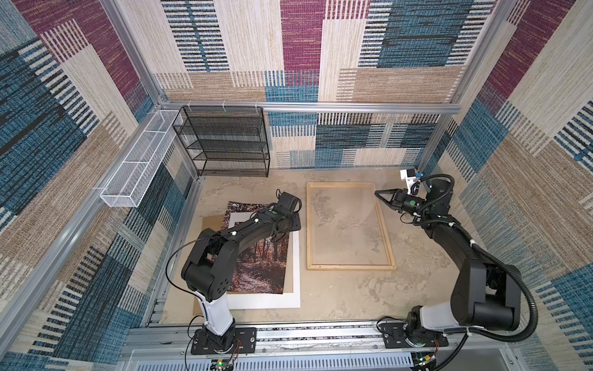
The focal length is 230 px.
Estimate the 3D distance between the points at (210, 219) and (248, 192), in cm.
21.6
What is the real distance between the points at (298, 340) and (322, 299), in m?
0.149
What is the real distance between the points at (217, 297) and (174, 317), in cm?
44.1
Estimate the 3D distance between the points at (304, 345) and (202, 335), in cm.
33.0
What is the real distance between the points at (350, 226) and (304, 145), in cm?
45.1
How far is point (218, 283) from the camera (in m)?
0.480
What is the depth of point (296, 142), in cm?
115.4
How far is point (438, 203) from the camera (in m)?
0.675
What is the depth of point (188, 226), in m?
1.036
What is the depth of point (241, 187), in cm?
116.4
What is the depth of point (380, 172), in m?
1.237
